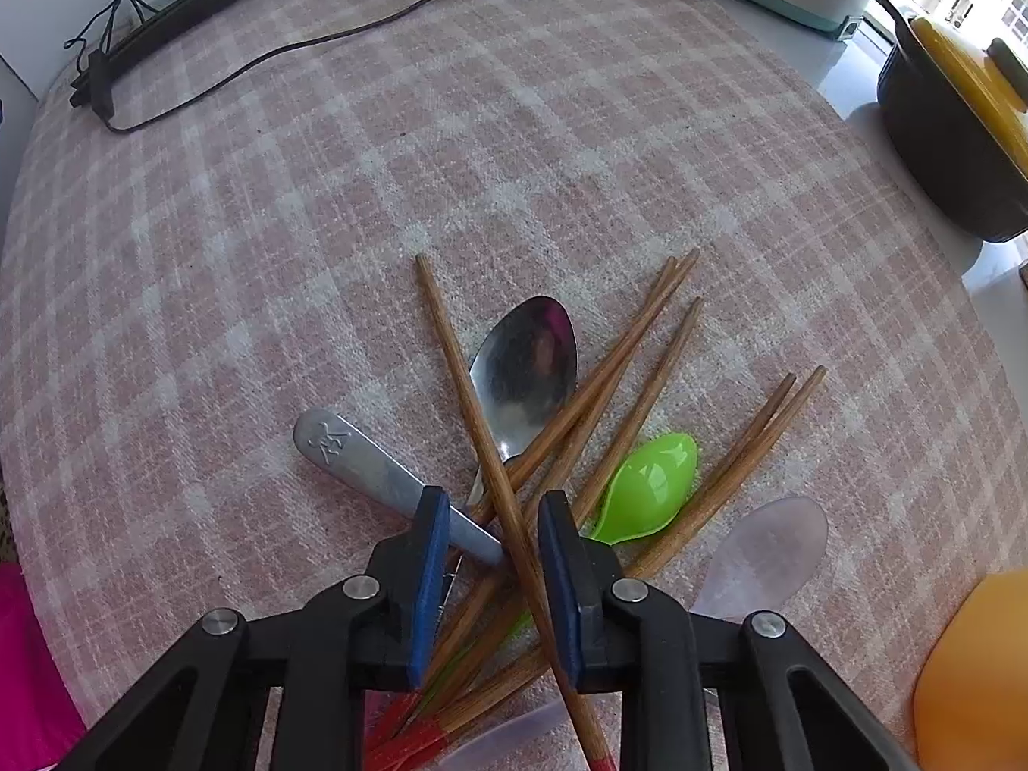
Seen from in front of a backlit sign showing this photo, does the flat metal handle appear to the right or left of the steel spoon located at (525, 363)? left
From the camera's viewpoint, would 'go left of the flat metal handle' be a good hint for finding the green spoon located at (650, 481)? no
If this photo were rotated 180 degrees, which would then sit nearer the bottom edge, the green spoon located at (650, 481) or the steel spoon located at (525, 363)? the steel spoon
